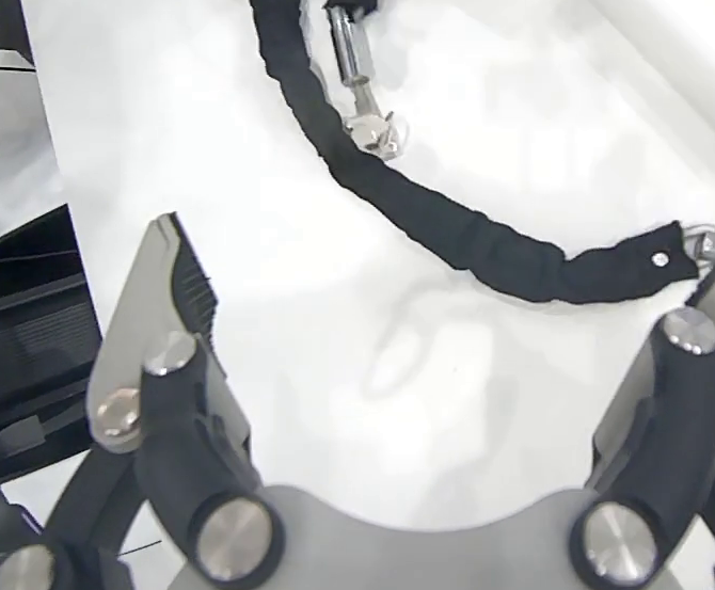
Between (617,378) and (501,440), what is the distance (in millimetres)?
75

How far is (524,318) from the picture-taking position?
290mm

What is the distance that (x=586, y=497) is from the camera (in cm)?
6.4

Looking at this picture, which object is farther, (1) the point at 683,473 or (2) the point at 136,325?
(2) the point at 136,325

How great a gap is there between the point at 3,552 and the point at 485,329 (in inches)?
32.21

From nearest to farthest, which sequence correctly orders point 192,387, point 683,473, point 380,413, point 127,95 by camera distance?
point 683,473, point 192,387, point 380,413, point 127,95

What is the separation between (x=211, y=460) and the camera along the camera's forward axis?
83mm

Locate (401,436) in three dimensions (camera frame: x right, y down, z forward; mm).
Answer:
(25, 83, 320)

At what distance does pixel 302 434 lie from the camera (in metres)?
0.340

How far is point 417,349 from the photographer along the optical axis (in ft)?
1.025

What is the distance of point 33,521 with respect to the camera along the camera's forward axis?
0.788 metres

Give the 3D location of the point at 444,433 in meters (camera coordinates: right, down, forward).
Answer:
(0.049, 0.080, 0.311)

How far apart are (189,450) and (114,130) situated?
0.349 meters

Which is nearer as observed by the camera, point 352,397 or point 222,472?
point 222,472

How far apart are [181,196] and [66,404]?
1.879 feet

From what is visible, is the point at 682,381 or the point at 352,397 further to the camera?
the point at 352,397

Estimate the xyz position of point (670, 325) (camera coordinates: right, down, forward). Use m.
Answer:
(0.053, 0.006, 0.082)

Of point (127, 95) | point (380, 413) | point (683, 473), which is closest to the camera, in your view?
point (683, 473)

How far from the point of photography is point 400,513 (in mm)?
323

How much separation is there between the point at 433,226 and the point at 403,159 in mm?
49

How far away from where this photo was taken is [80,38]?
0.374 metres

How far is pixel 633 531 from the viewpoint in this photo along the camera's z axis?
0.059 m

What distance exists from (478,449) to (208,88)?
287mm
